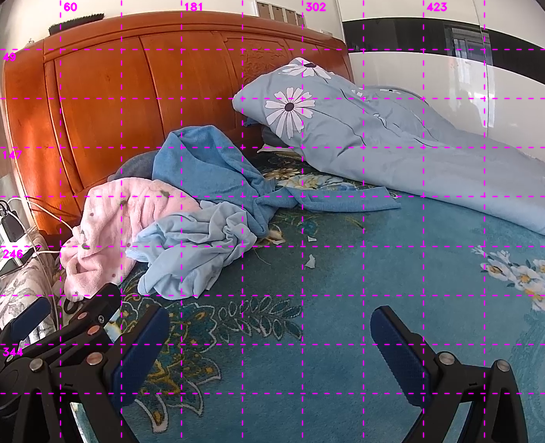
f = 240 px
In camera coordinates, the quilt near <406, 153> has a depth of 53.8 cm.
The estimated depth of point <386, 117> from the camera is 72.8 cm.
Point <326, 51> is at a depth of 108.6 cm.
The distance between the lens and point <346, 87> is 70.1 cm.
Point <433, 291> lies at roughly 23.9 cm from the camera.
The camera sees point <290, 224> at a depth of 42.7 cm.
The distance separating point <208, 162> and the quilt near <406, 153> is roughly 48.8 cm.
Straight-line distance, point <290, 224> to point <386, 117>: 61.3 cm.
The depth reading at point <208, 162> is 47.7 cm.
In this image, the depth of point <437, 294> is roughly 23.3 cm.
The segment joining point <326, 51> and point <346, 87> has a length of 64.2 cm.
